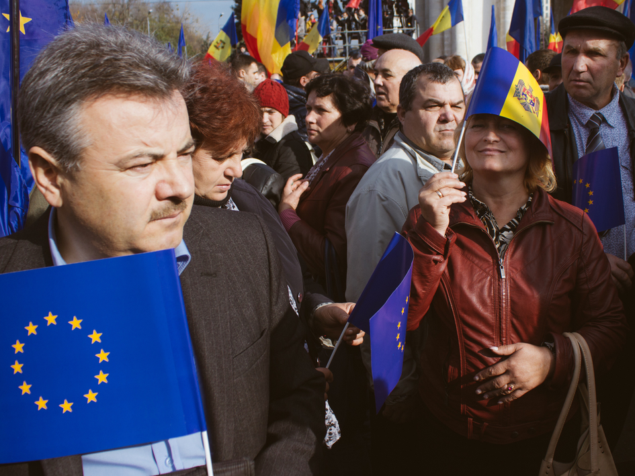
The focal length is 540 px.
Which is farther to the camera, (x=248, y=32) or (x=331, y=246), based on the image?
(x=248, y=32)

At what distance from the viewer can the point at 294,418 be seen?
5.16 ft

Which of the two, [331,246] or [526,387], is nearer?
[526,387]

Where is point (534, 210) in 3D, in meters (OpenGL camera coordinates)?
(0.84, 0.11, -2.04)

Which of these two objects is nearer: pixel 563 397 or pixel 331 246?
pixel 563 397

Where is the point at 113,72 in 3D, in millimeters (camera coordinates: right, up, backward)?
(-466, 381, -1258)

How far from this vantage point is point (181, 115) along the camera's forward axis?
54.2 inches

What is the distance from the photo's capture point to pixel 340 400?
2376 mm

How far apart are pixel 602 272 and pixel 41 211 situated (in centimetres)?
226

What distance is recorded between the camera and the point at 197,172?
2.18 metres

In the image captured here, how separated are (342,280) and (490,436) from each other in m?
1.22

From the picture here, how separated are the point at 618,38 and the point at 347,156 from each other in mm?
1686

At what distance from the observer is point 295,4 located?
24.9 feet

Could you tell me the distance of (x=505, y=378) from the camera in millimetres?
1892

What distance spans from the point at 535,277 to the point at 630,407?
2.68 metres

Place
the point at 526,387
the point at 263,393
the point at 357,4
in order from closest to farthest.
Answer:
the point at 263,393, the point at 526,387, the point at 357,4

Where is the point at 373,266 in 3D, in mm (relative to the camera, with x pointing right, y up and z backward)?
(264, -134, -2496)

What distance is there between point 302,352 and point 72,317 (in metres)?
0.76

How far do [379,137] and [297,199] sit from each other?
54.5 inches

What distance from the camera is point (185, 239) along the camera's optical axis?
4.93 feet

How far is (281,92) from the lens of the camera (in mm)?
4844

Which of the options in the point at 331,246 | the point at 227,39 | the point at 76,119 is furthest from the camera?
the point at 227,39

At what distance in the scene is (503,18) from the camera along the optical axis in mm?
18631
